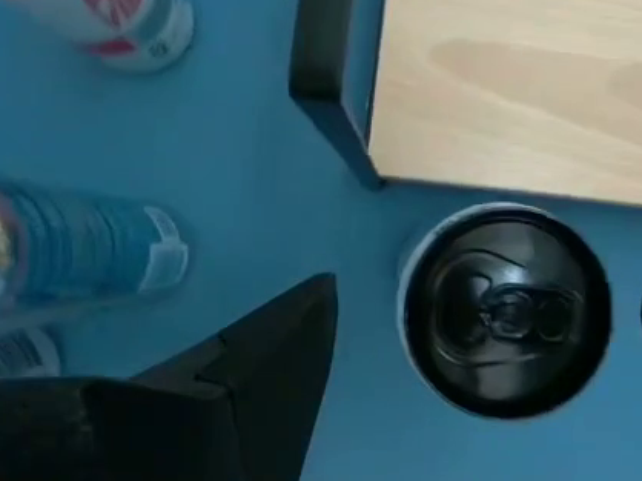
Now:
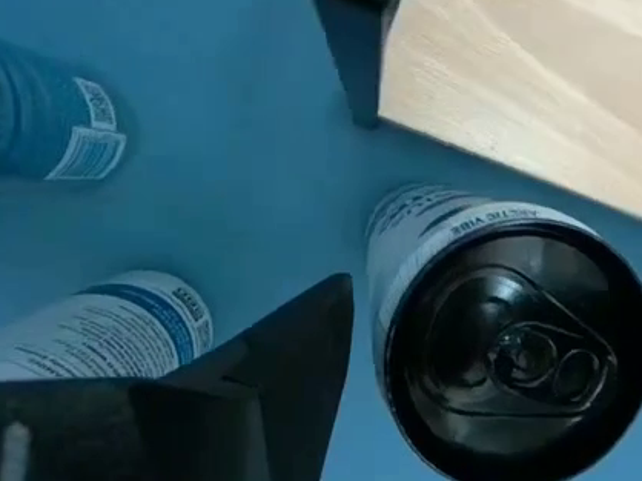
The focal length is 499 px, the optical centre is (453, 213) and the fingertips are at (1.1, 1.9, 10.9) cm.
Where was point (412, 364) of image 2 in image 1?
[429, 335]
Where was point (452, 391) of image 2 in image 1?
[463, 352]
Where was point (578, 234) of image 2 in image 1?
[531, 214]
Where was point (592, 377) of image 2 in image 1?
[566, 318]
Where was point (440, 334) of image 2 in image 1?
[443, 309]
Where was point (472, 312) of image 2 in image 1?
[463, 288]
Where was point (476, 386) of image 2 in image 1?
[480, 344]
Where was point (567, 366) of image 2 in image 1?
[545, 313]
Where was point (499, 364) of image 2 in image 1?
[494, 323]
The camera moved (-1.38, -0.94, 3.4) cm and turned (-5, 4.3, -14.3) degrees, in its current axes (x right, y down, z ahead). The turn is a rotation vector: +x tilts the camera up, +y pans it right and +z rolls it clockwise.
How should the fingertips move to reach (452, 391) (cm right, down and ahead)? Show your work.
Same point in image 1: (463, 352)
Lens distortion: small
Without the rotation = (463, 352) rotated by (5, -4.3, 14.3) degrees = (397, 301)
Shift in y = 301 − 391 = -90 px
Pixels from centre = 301 − 213 = 88 px
Depth = (focal length × move down − pixels from centre × move ahead) / shift = (499 × (-0.94) − 88 × 3.4) / (-90) = (-469.06 − 299.2) / (-90) = -768.26 / (-90) = 8.5 cm
Right of the camera = (x − centre x) × depth / focal length = (452 − 453) × 8.5 / 499 = 0.0 cm
Down from the camera = (y − centre y) × depth / focal length = (391 − 213) × 8.5 / 499 = 3.0 cm
From the fingertips = (right, down, depth) − fingertips = (0.0, 3.0, 8.5) − (1.1, 1.9, 10.9) = (-1.1, 1.1, -2.4) cm
Between the fingers? maybe
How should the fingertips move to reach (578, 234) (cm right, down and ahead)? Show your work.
Same point in image 1: (531, 214)
Lens distortion: small
Without the rotation = (531, 214) rotated by (5, -4.3, 14.3) degrees = (496, 185)
Shift in x = 496 − 578 = -82 px
Pixels from centre = 496 − 453 = 43 px
Depth = (focal length × move right − pixels from centre × move ahead) / shift = (499 × (-1.38) − 43 × 3.4) / (-82) = (-688.62 − 146.2) / (-82) = -834.82 / (-82) = 10.2 cm
Right of the camera = (x − centre x) × depth / focal length = (578 − 453) × 10.2 / 499 = 2.6 cm
Down from the camera = (y − centre y) × depth / focal length = (234 − 213) × 10.2 / 499 = 0.4 cm
From the fingertips = (right, down, depth) − fingertips = (2.6, 0.4, 10.2) − (1.1, 1.9, 10.9) = (1.5, -1.5, -0.7) cm
Between the fingers? maybe
